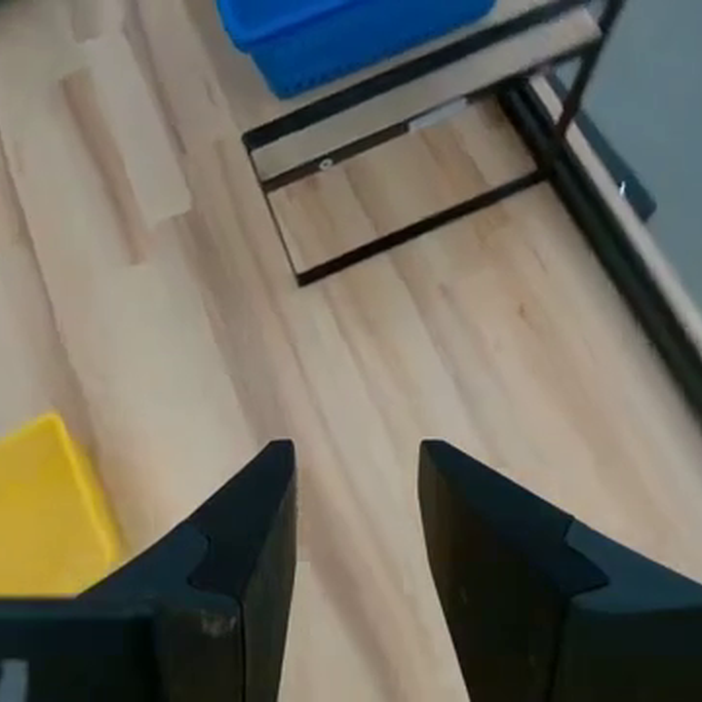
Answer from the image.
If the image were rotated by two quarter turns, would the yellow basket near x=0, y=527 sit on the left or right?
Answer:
Right
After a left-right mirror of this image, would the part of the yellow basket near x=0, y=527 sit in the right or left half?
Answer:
Right
